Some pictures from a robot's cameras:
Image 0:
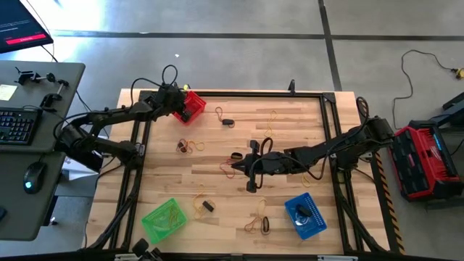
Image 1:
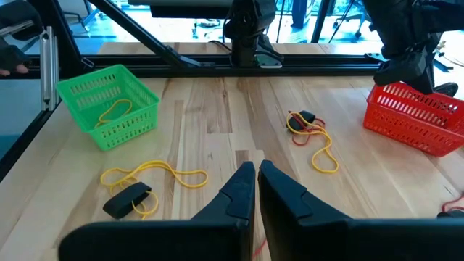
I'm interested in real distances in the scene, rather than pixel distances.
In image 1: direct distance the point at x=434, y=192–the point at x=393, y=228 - 399mm
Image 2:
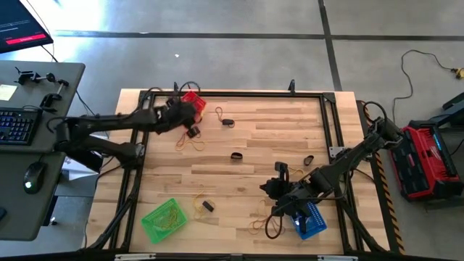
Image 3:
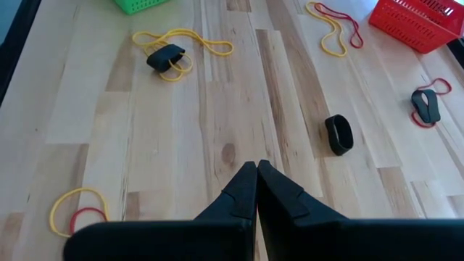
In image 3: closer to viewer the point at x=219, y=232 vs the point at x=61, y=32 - the point at x=219, y=232
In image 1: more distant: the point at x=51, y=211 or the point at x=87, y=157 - the point at x=87, y=157
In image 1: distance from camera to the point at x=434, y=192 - 330mm
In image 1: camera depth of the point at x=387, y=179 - 342mm
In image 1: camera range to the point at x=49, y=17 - 411mm
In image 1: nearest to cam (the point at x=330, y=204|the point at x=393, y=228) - the point at x=393, y=228
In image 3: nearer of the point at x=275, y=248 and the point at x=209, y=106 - the point at x=275, y=248
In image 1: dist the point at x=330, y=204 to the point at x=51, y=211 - 351mm
